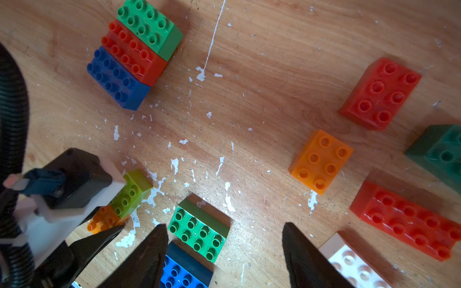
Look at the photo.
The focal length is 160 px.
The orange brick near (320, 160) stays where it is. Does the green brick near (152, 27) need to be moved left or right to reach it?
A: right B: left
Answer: A
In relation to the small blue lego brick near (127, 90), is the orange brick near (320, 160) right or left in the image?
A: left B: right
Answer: B
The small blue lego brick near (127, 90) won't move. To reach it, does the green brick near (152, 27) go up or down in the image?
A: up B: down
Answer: B
